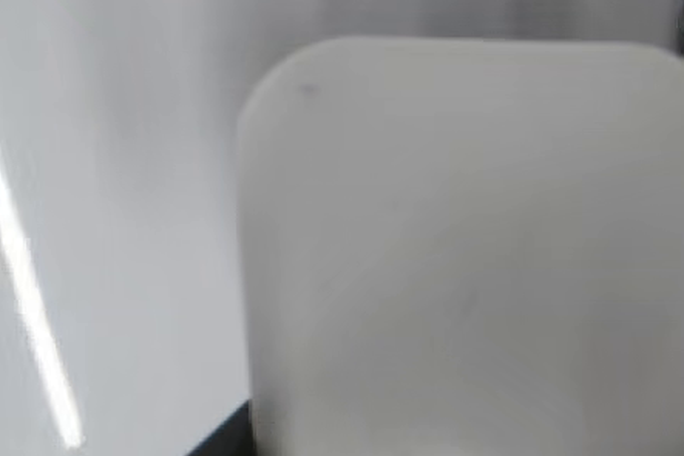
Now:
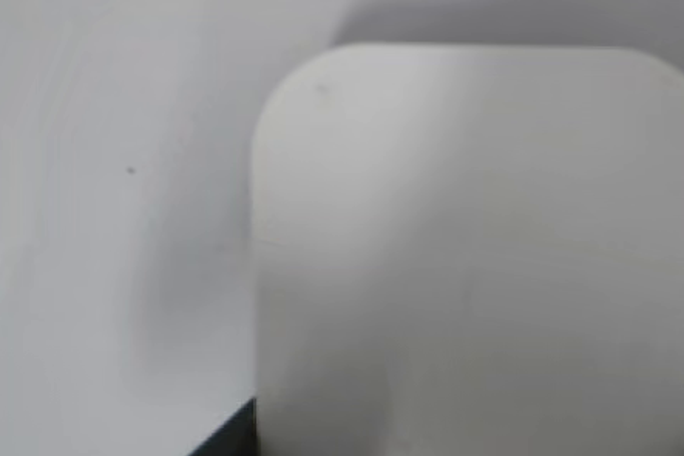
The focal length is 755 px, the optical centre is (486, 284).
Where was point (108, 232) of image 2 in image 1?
out of view
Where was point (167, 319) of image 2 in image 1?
out of view
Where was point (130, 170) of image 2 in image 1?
out of view
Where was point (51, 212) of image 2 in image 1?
out of view
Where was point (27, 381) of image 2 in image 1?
out of view
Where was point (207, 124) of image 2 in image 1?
out of view
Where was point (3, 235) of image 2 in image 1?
out of view
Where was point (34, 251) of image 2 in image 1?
out of view
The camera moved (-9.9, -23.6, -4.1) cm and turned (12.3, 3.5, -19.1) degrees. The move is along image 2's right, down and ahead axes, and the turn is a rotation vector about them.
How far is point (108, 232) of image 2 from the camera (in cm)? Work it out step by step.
Same point in image 1: out of view, so can't triangulate
Depth ≈ 13.8 cm
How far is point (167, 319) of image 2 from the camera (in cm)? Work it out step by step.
Same point in image 1: out of view, so can't triangulate
Depth ≈ 14.2 cm
